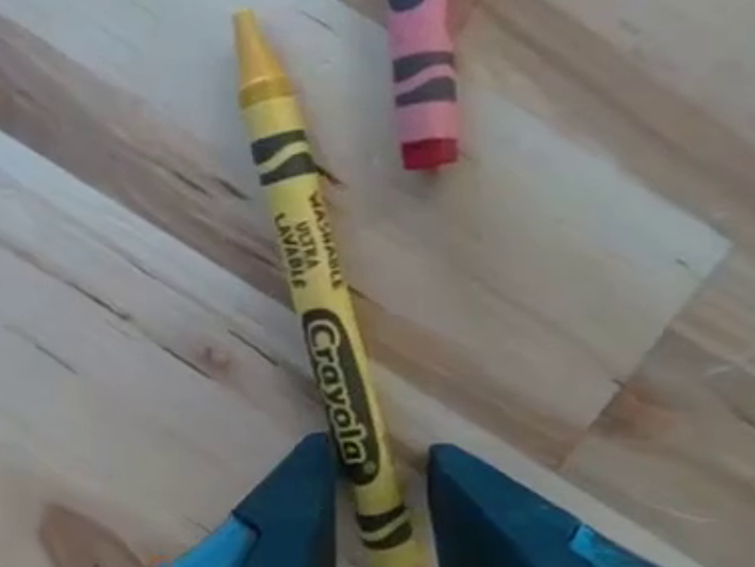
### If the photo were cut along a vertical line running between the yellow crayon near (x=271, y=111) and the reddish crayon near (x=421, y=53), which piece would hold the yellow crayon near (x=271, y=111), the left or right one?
Left

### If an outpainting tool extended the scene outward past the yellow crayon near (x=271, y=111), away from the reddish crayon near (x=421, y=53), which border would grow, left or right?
Left

